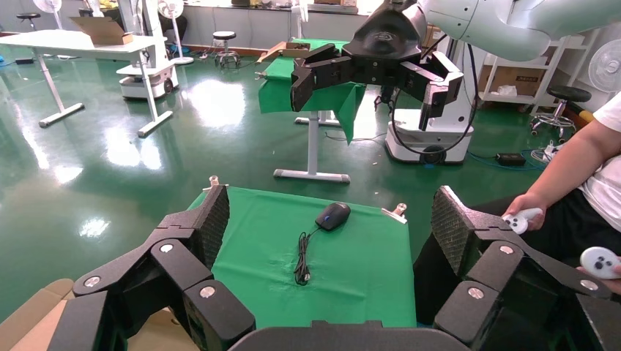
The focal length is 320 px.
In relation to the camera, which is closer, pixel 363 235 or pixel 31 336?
pixel 31 336

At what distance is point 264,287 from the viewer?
0.65m

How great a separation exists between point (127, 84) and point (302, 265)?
382.6 cm

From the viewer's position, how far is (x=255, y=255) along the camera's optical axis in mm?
714

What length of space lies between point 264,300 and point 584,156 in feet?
2.54

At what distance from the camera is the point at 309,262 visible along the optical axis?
70.8 cm

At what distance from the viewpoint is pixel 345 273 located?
68.8 cm

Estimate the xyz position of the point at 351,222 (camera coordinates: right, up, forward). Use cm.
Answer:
(10.2, -11.2, 82.1)

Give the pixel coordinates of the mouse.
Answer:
(334, 216)

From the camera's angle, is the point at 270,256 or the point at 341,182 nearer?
the point at 270,256

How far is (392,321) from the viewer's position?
602 mm

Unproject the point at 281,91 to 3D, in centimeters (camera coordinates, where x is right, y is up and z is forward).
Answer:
(-16.7, 49.2, 178.7)

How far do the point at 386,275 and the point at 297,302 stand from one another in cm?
20.3

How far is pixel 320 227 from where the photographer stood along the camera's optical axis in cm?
79.7

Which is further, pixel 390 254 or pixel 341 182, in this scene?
pixel 341 182

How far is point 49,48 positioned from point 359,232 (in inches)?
119.14

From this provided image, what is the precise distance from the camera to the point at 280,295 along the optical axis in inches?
24.99

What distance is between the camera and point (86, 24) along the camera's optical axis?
240.5 centimetres
